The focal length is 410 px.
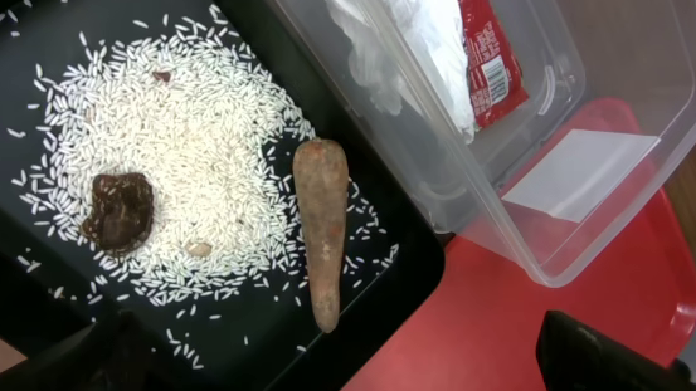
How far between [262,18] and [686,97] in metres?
0.260

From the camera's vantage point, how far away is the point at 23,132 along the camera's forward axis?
7.69 inches

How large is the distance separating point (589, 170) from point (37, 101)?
31.2 cm

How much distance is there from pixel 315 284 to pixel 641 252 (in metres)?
0.337

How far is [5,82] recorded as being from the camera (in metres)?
0.190

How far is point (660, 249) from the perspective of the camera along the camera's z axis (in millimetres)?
409

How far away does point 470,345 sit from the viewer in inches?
12.97

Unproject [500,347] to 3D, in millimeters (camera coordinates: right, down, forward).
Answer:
(127, 127, 343)

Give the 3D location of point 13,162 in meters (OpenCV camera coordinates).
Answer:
(-0.164, -0.016, 0.196)

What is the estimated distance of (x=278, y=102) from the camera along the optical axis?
0.241 metres

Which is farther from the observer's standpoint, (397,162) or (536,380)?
(536,380)

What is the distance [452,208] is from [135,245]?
194 millimetres

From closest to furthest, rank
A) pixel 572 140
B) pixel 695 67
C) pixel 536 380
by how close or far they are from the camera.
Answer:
1. pixel 695 67
2. pixel 572 140
3. pixel 536 380

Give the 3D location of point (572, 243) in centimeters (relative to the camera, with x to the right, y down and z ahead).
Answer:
(12.1, 2.6, 22.2)

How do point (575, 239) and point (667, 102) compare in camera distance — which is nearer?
point (575, 239)

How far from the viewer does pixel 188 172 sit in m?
0.225

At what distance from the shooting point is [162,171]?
220mm

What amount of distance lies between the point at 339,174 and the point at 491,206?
0.084 meters

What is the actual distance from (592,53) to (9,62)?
368mm

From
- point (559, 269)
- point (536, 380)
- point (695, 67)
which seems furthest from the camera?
point (536, 380)

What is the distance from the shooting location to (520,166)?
308 millimetres

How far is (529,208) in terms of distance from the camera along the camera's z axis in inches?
10.34
